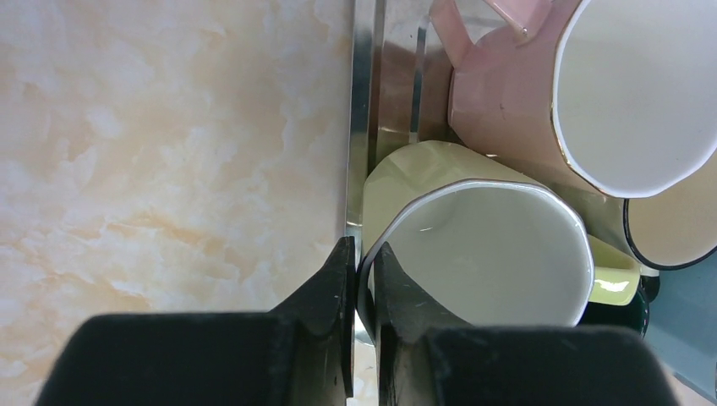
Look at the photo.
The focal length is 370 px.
**Question:** Give me the range from the camera to the point at 490,63.
**Answer:** 165 millimeters

**Question:** Give the depth of the point at 228,106 relative to the camera.
**Answer:** 201 millimeters

**Question:** distance camera the point at 199,35
**Answer:** 190 millimeters

**Question:** In three-dimensional space, how far apart are the point at 213,147 and the point at 490,63?
**Answer:** 151 millimeters

**Question:** Tell me how far into the scene the point at 353,202 sits, measured from the camera.
**Answer:** 228 millimeters

**Question:** Based on this photo, what's the distance between the point at 353,202 and the point at 228,106?
**Answer:** 91 millimeters

**Question:** What is the depth value of the point at 213,147?
**Answer:** 205 millimeters

**Question:** Is the point at 135,337 nearer the camera than the point at 150,67, or is it the reverse?
**Answer:** the point at 135,337

